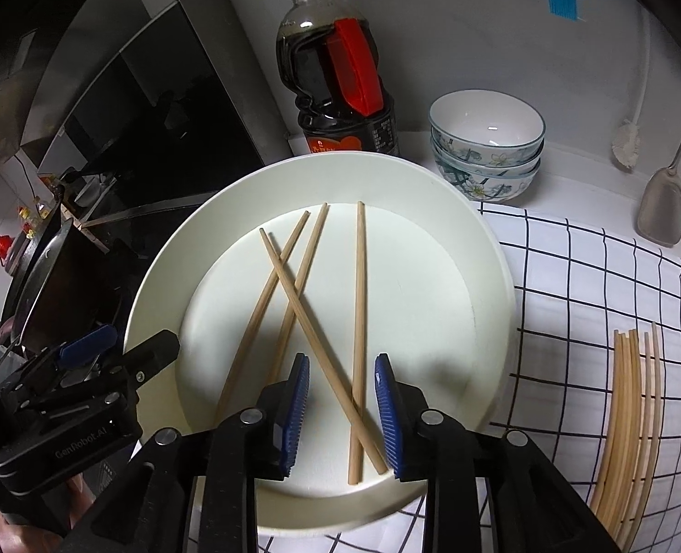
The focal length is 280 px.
(1) What's the distance from my viewpoint to the bottle at x=340, y=78, in mm? Just the number.
Solution: 210
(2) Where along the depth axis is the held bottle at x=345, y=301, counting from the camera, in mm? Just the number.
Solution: not in this picture
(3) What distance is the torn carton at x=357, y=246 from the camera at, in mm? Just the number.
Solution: torn carton not found
